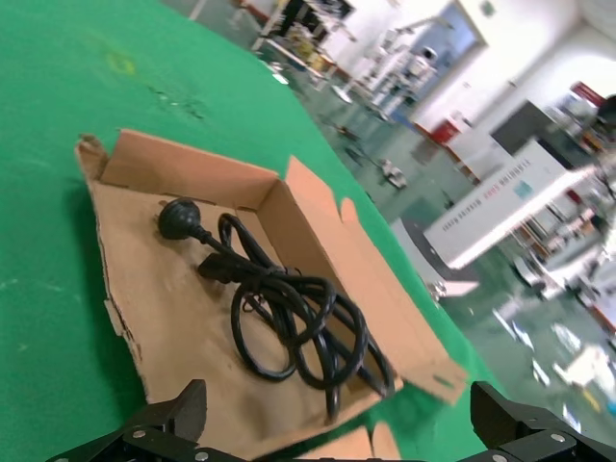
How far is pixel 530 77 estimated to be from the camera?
600.9 centimetres

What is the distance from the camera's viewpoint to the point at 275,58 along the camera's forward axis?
429.5 cm

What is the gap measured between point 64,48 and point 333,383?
44.9 centimetres

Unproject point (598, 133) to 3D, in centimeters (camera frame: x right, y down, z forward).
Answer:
(158.1, -54.9, 204.6)

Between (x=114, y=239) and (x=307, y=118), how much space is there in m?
0.61

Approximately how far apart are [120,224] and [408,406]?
1.049 feet

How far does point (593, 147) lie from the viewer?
6.841ft

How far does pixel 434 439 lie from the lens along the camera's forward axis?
37.0 cm

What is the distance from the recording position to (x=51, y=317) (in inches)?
8.65

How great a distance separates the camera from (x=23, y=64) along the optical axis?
13.69 inches

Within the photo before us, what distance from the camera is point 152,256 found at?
0.30m

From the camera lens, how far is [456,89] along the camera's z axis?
6.07 metres

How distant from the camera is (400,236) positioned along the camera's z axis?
2299mm

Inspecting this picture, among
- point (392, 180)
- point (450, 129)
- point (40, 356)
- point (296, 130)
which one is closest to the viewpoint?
point (40, 356)

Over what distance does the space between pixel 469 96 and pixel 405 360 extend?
6.73 meters

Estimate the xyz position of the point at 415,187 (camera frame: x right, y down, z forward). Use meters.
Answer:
(1.239, -0.543, 4.446)

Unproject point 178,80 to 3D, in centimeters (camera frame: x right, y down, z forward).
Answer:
(-18.8, -21.9, 53.7)

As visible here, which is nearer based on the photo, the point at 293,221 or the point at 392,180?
the point at 293,221

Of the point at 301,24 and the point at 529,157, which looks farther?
the point at 301,24

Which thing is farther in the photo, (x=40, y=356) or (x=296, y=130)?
(x=296, y=130)

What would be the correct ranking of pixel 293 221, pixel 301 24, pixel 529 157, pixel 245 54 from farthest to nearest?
pixel 301 24, pixel 529 157, pixel 245 54, pixel 293 221

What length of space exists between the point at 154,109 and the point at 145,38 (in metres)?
0.19

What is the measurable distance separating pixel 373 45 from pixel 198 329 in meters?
5.84
